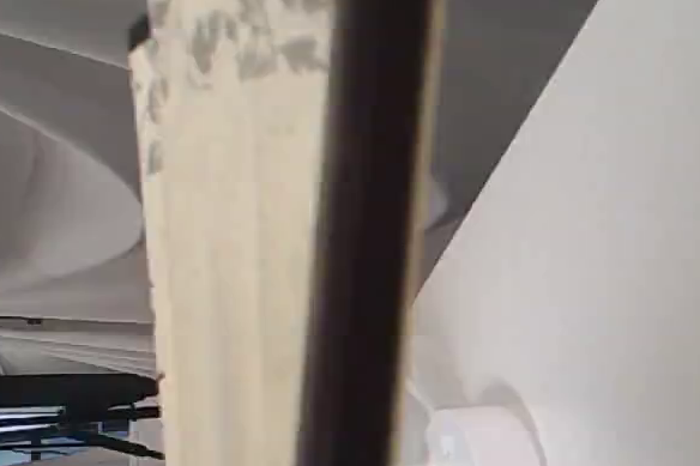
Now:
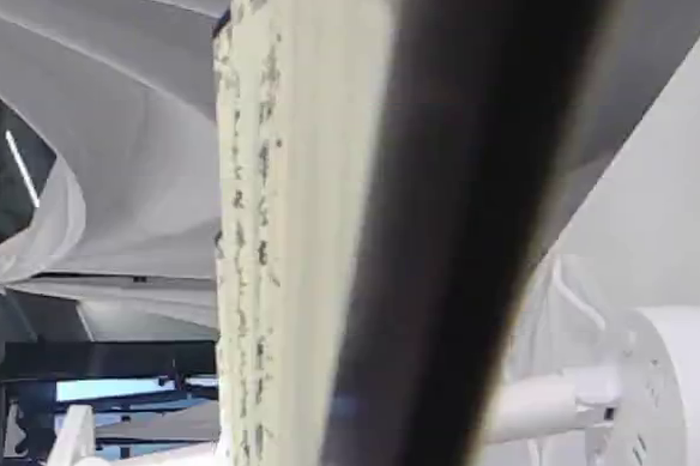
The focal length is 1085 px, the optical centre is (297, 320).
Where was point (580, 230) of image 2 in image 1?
[421, 313]
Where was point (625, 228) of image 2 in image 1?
[455, 317]
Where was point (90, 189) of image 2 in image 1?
out of view
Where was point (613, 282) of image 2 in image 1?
[446, 370]
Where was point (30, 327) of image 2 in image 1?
out of view
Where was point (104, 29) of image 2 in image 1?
out of view
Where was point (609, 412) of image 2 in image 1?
out of view
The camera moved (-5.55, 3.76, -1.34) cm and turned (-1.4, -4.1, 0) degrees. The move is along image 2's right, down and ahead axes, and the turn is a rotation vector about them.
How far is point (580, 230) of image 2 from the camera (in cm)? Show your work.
Match in image 1: (421, 313)
Lens distortion: small
With the camera's turn undone = (421, 313) rotated by (1.4, 4.1, 0) degrees = (501, 286)
Shift in x = 501 - 580 = -79 px
Pixels from centre = 501 - 297 = 204 px
Depth = (focal length · move right - pixels from centre · move ahead) / shift = (1085 · (-5.55) - 204 · (-1.34)) / (-79) = (-6021.75 - (-273.36)) / (-79) = -5748.39 / (-79) = 72.8 cm
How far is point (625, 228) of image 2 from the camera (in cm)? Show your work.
Match in image 1: (455, 317)
Lens distortion: small
With the camera's turn undone = (455, 317) rotated by (1.4, 4.1, 0) degrees = (535, 290)
Shift in x = 535 - 625 = -90 px
Pixels from centre = 535 - 297 = 238 px
Depth = (focal length · move right - pixels from centre · move ahead) / shift = (1085 · (-5.55) - 238 · (-1.34)) / (-90) = (-6021.75 - (-318.92)) / (-90) = -5702.83 / (-90) = 63.4 cm
